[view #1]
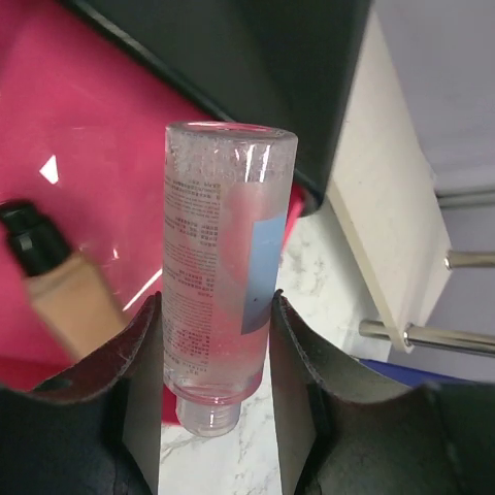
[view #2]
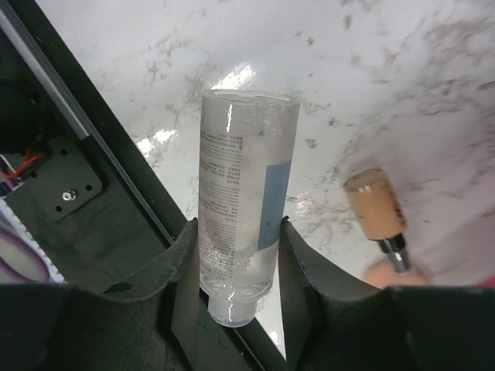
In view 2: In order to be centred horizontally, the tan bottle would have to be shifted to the left.
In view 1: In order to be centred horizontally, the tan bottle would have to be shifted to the right.
